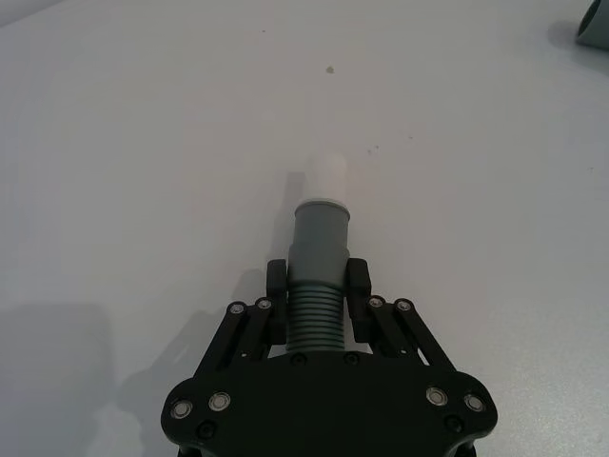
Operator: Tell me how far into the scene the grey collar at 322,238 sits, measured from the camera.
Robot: 16.5 centimetres
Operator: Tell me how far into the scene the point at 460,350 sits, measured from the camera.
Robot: 16.1 centimetres
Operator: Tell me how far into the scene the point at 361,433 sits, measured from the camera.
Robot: 9.2 centimetres
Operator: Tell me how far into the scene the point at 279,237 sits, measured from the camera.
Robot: 19.1 centimetres
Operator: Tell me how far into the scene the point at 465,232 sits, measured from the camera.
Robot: 18.7 centimetres
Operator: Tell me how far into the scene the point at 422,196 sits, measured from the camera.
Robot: 19.7 centimetres
